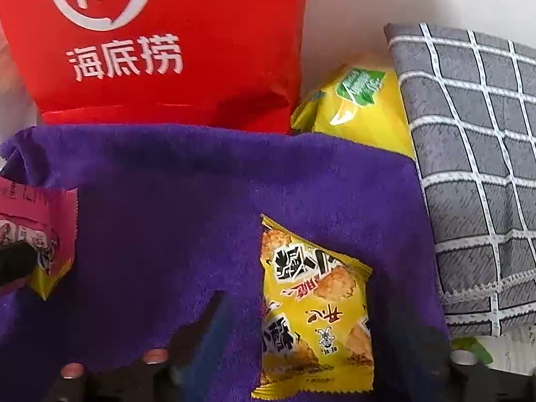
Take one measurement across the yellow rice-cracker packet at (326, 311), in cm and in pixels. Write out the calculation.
Physical span ~ 4.3 cm
Opposite edges: (264, 308), (368, 314)
Apparent span = sqrt((368 - 264)**2 + (314 - 308)**2) = 104 px
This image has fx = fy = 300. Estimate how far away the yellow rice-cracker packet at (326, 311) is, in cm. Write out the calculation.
Distance = focal length * physical span / apparent span = 300 * 4.3 / 104 = 12.4 cm
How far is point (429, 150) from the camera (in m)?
0.17
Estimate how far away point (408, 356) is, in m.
0.08
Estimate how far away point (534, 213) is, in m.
0.17
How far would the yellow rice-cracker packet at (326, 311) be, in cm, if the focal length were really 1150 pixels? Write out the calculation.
Distance = focal length * physical span / apparent span = 1150 * 4.3 / 104 = 47.5 cm
